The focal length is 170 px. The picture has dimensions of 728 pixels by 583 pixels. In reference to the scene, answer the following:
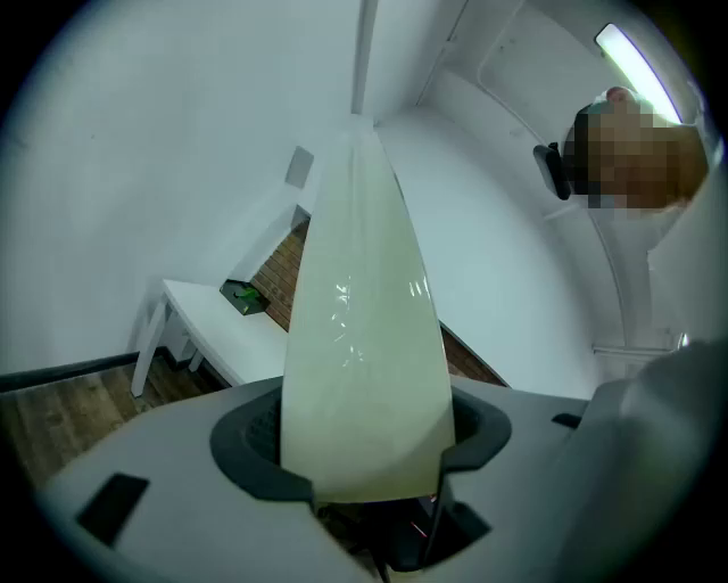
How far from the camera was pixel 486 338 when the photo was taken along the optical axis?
1115mm

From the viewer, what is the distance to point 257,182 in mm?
813

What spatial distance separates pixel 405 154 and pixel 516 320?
1669 millimetres

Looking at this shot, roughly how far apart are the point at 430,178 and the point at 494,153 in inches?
39.54

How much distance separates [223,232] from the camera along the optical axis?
823 mm

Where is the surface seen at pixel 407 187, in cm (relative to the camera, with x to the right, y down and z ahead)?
(32.7, -75.7, 114.8)

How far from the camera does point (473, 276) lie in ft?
3.741

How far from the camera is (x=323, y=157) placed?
92.6 cm

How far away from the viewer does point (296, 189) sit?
1011 mm

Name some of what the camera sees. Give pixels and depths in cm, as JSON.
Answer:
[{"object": "white table", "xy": [216, 331], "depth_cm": 58.4}]

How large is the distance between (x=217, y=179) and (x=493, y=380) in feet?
7.865

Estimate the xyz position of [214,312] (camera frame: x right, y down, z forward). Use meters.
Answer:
(-0.707, 0.111, 0.662)

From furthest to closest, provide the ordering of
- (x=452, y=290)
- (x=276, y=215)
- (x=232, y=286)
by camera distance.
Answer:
(x=452, y=290), (x=276, y=215), (x=232, y=286)

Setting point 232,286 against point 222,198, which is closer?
point 222,198

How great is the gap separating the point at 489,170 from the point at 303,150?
167.0 centimetres

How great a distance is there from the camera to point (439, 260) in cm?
112.3

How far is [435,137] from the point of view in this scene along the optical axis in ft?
4.090

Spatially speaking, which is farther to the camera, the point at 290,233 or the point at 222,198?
the point at 290,233
